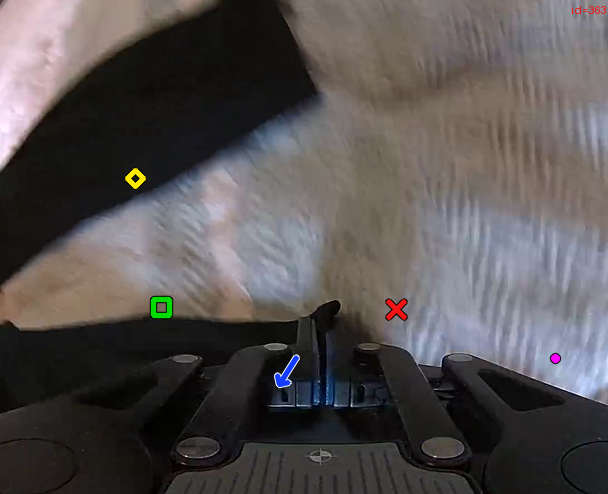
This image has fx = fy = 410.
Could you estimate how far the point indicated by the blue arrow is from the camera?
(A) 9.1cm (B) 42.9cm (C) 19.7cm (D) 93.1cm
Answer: A
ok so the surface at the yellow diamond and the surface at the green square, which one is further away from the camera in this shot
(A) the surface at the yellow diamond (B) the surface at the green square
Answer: A
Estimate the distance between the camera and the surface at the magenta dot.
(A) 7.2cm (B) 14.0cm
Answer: B
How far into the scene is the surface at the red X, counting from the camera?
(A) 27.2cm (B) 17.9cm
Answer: B
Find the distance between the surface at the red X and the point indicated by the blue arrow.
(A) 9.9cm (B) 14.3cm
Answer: A
